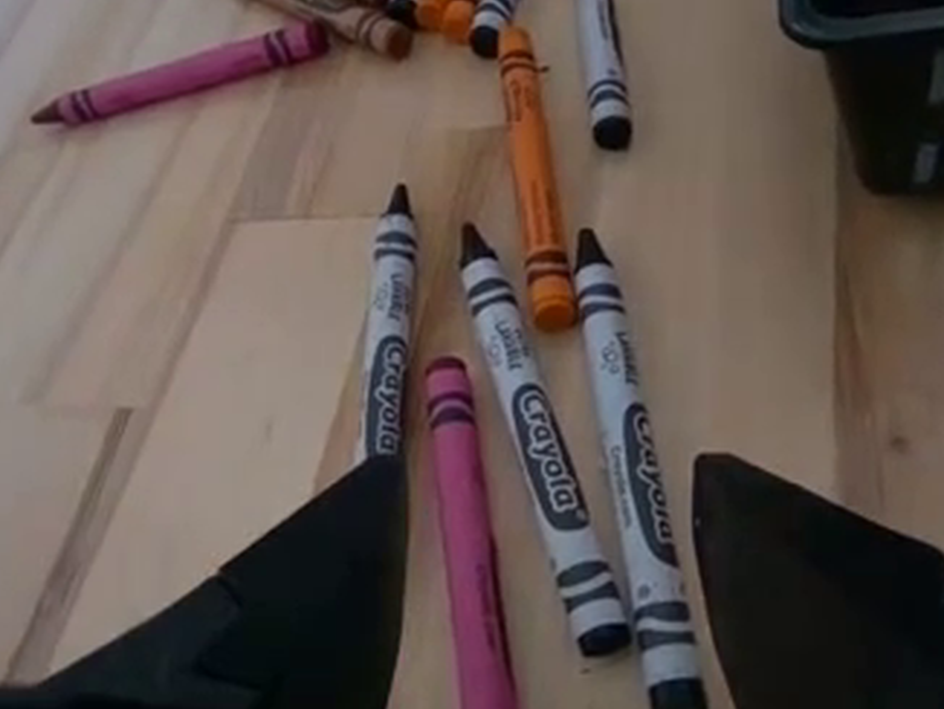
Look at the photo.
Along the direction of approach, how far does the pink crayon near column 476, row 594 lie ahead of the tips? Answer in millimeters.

roughly 34 millimeters

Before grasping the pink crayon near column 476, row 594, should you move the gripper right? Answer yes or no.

no

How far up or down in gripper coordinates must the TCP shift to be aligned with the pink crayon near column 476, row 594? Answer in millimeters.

36 millimeters down

